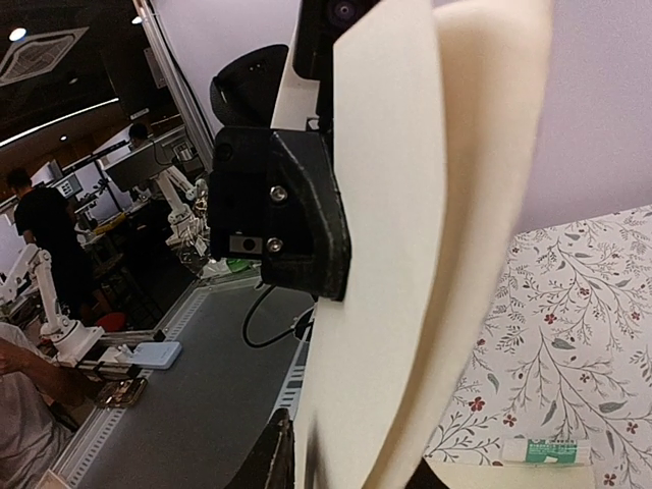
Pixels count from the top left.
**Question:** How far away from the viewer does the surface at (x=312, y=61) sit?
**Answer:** 13.4 centimeters, roughly.

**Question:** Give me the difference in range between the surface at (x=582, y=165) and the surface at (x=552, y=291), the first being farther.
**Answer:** About 10.2 centimeters further away.

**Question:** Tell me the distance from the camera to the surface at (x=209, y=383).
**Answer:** Its depth is about 54.2 centimeters.

